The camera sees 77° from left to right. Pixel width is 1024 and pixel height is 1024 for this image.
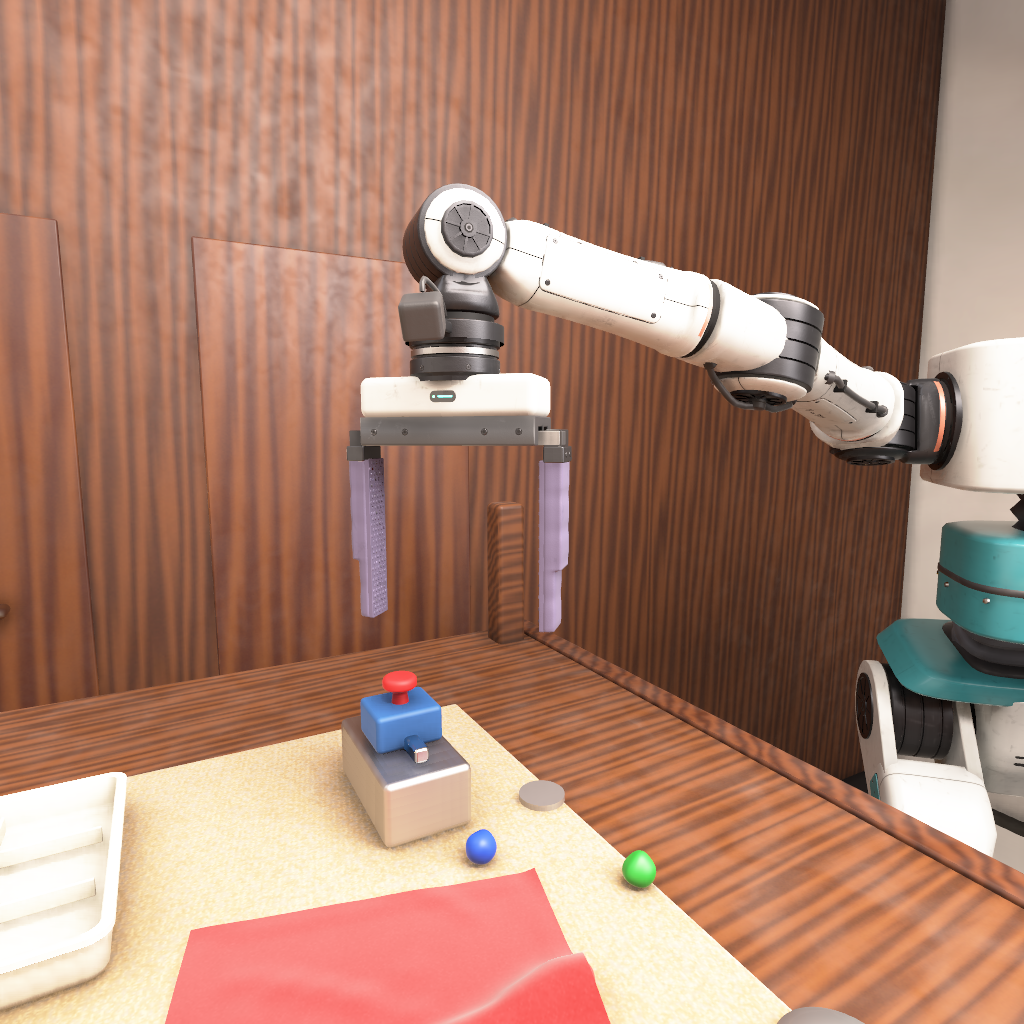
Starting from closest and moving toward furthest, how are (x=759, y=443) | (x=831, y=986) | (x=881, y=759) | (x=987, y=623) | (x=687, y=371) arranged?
(x=831, y=986) → (x=987, y=623) → (x=881, y=759) → (x=687, y=371) → (x=759, y=443)

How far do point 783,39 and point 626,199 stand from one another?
0.598 meters

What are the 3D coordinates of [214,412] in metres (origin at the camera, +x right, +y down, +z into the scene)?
(-0.450, -0.150, 0.979)

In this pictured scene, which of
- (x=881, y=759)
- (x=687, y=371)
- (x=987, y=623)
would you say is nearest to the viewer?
(x=987, y=623)

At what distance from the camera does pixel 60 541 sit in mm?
904

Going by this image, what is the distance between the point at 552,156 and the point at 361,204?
0.393 metres

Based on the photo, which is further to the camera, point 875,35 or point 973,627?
point 875,35

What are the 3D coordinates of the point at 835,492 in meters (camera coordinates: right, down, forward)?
(0.859, -0.052, 1.719)

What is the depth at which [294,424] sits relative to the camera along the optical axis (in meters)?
1.036

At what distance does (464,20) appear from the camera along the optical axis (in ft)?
3.622

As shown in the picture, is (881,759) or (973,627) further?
(881,759)

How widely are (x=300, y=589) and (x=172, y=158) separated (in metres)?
0.663

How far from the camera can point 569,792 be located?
1.879ft

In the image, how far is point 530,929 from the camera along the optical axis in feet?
1.301

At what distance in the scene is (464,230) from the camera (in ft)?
1.366

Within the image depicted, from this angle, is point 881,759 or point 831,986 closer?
point 831,986

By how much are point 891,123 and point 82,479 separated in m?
1.993

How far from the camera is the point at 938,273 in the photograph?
1776 mm

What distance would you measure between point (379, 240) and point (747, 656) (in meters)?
1.272

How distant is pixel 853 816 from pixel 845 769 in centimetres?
158.7

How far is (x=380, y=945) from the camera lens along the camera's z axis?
0.385 m

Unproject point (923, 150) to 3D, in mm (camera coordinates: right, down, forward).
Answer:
(1105, -971, 1739)

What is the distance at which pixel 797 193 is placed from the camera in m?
1.530
